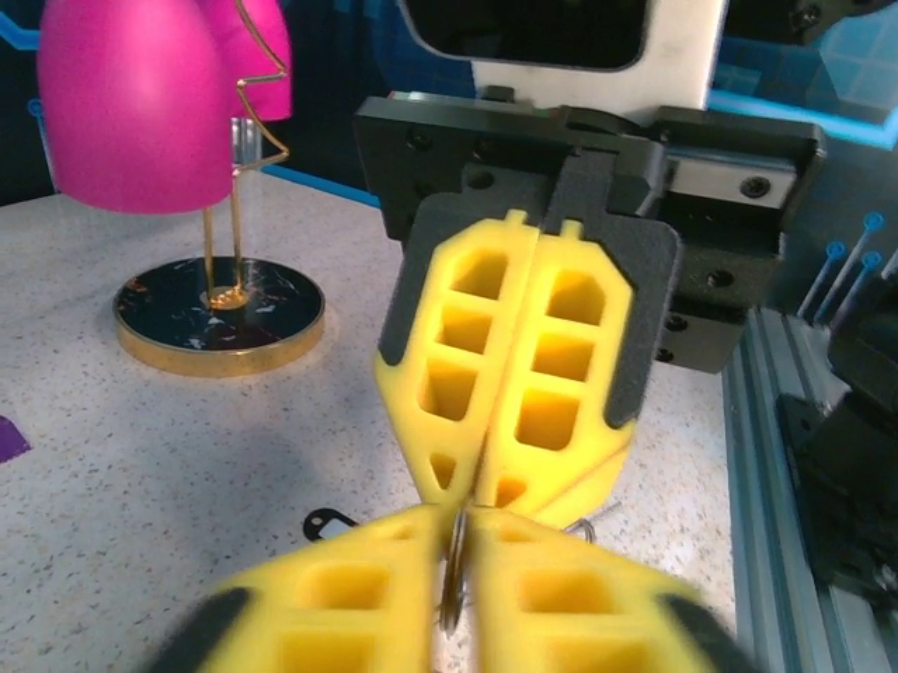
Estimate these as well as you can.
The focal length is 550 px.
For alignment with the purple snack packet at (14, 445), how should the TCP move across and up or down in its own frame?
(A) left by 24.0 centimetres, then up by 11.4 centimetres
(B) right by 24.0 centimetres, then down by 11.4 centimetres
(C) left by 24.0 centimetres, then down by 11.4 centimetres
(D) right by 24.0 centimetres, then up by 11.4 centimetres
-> C
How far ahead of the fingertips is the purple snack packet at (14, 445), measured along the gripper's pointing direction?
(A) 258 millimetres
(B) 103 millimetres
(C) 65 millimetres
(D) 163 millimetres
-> D
